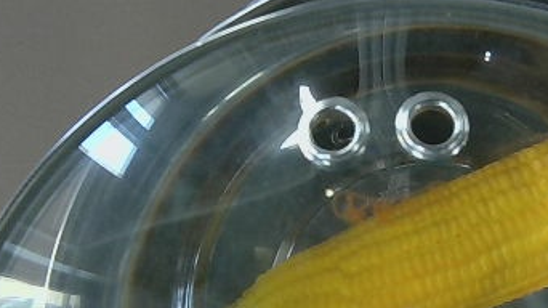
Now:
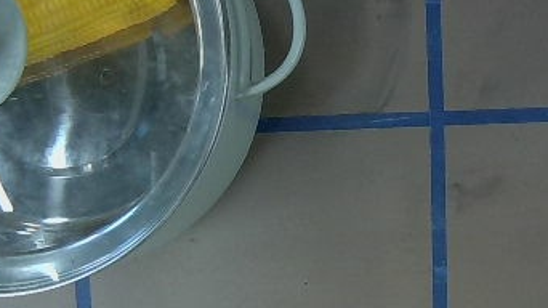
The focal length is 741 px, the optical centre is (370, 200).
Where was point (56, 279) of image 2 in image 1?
out of view
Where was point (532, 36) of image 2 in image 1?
out of view
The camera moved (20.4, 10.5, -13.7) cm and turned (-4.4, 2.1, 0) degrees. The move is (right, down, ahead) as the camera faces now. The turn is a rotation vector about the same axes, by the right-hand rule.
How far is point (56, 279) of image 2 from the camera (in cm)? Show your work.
In image 1: out of view, so can't triangulate
Depth ≈ 37.3 cm
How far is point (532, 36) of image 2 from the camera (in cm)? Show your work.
In image 1: out of view, so can't triangulate
Depth ≈ 49.5 cm
